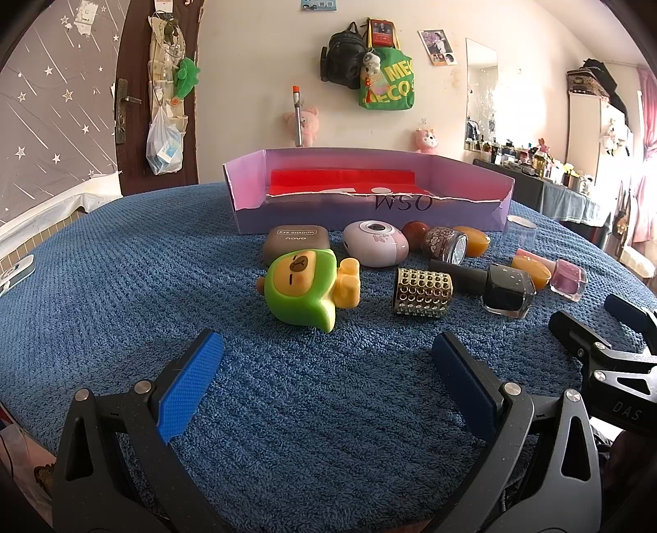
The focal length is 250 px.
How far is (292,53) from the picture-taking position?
3.534 feet

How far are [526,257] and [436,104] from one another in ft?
5.209

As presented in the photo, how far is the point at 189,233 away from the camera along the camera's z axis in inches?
9.22

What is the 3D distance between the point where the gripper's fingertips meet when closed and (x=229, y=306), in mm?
57

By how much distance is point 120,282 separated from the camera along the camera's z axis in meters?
0.150

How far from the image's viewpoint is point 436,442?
68mm

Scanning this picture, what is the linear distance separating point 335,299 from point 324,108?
57.43 inches

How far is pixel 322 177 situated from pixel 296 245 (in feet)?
0.886

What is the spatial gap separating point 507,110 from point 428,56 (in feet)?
2.512

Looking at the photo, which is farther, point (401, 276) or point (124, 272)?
point (124, 272)

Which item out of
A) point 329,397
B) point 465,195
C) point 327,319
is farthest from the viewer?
point 465,195

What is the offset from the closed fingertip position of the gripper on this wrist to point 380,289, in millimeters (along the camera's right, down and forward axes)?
(34, -18, 26)

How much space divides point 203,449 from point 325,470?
0.043 m

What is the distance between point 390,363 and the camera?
0.341 ft

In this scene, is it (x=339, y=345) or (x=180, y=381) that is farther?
(x=339, y=345)

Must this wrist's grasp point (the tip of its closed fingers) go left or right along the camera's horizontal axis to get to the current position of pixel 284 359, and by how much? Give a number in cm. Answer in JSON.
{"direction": "left", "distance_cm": 1.8}

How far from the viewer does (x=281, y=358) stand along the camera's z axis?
0.106m

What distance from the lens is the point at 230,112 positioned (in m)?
1.227

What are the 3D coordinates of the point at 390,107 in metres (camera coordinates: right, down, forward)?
(0.356, -0.862, 1.188)

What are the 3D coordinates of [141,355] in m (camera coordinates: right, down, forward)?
(-0.093, 0.047, 0.096)

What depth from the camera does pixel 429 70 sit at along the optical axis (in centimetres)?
115.5

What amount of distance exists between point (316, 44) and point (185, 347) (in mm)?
1606

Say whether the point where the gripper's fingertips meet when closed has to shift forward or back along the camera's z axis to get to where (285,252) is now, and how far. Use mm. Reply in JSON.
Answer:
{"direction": "forward", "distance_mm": 39}

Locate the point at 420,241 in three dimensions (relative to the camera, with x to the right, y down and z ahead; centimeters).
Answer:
(7.5, -1.7, 19.2)

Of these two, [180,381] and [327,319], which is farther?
[327,319]

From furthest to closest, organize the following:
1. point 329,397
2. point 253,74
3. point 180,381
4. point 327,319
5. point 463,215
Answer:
point 253,74, point 463,215, point 327,319, point 329,397, point 180,381

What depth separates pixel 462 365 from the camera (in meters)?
0.077
